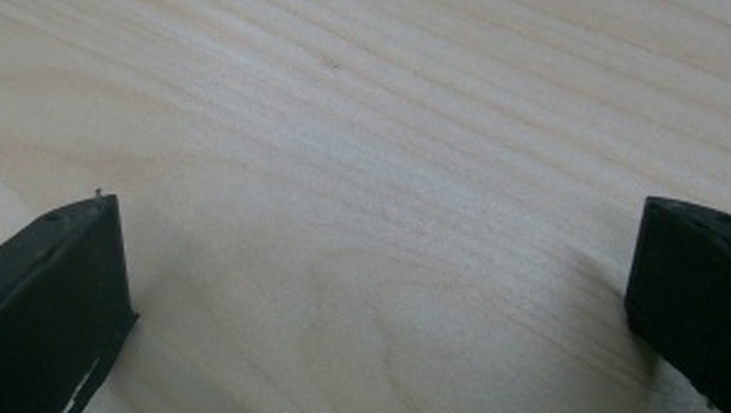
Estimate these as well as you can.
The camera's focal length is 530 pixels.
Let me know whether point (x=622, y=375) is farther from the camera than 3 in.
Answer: yes
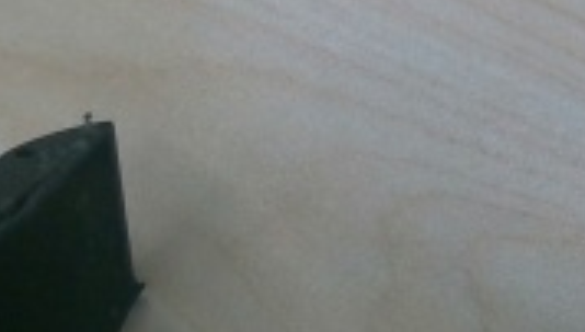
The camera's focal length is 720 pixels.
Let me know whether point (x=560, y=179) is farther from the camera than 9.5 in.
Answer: no
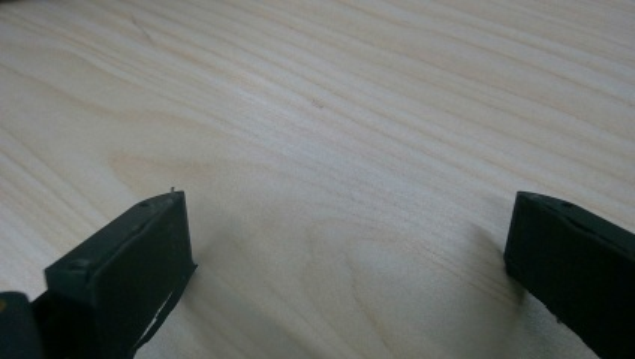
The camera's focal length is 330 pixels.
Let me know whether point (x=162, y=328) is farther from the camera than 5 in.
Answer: no
